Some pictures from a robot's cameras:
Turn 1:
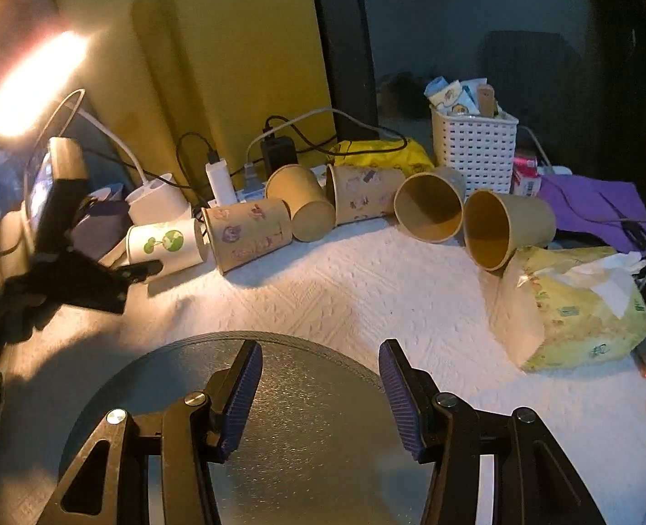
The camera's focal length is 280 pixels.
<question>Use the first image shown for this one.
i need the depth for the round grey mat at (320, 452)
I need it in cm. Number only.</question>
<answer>13.9</answer>
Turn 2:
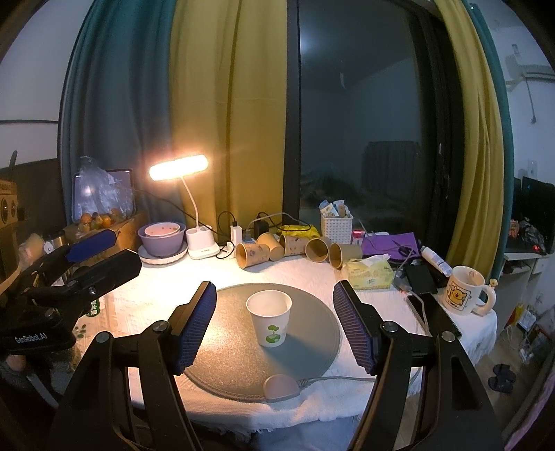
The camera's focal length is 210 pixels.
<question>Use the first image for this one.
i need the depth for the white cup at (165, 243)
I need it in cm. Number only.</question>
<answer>26.7</answer>
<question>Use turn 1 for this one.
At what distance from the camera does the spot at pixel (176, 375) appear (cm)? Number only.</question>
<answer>19.2</answer>
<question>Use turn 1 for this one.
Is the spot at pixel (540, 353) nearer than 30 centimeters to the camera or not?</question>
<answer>yes</answer>
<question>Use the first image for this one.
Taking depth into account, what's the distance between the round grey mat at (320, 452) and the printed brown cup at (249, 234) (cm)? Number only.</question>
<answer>19.8</answer>
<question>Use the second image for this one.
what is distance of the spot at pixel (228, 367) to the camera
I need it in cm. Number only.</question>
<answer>27.7</answer>
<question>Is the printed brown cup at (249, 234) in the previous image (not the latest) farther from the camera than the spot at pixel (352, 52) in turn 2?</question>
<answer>no</answer>
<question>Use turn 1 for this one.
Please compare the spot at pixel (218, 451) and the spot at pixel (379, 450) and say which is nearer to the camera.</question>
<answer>spot at pixel (218, 451)</answer>
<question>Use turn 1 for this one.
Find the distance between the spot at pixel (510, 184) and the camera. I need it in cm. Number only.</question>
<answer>28.9</answer>
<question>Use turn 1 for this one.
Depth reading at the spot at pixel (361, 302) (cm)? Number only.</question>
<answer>23.1</answer>
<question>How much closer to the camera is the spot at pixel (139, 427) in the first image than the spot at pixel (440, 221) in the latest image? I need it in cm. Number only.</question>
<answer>84.6</answer>
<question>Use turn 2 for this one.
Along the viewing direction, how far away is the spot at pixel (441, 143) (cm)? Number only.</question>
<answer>79.2</answer>
